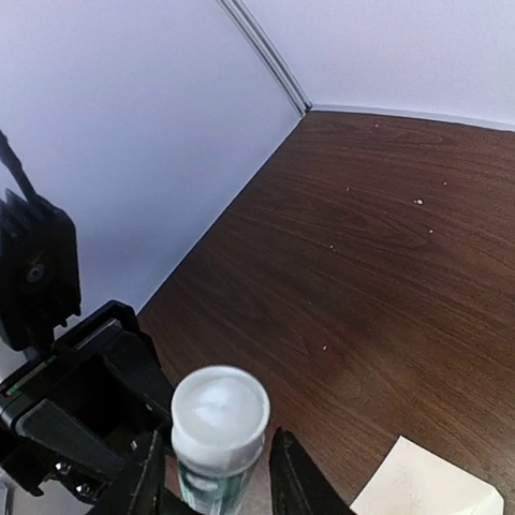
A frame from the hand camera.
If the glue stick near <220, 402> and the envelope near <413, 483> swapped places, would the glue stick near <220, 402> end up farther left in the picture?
no
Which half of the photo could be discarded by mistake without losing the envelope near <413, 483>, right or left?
left
